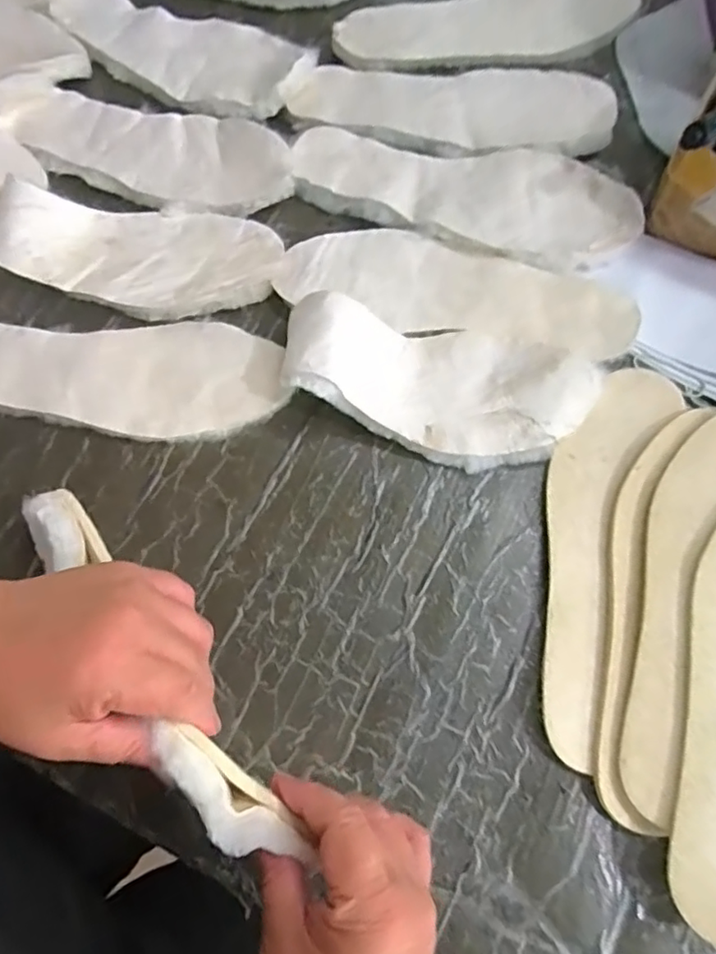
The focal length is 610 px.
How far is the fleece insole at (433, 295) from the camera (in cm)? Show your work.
Endpoints: (286, 252), (633, 341)
True size ≈ 27.4 cm
Size in the image = sqrt((633 - 286)^2 + (341 - 252)^2) = 358 px
Depth = focal length * true size / size in the image = 610 * 27.4 / 358 = 46.7 cm
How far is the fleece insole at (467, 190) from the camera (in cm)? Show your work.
Endpoints: (293, 144), (644, 231)
True size ≈ 28.9 cm
Size in the image = sqrt((644 - 293)^2 + (231 - 144)^2) = 362 px
Depth = focal length * true size / size in the image = 610 * 28.9 / 362 = 48.7 cm
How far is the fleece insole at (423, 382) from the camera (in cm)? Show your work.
Endpoints: (285, 348), (580, 424)
True size ≈ 21.1 cm
Size in the image = sqrt((580 - 285)^2 + (424 - 348)^2) = 305 px
Depth = focal length * true size / size in the image = 610 * 21.1 / 305 = 42.2 cm
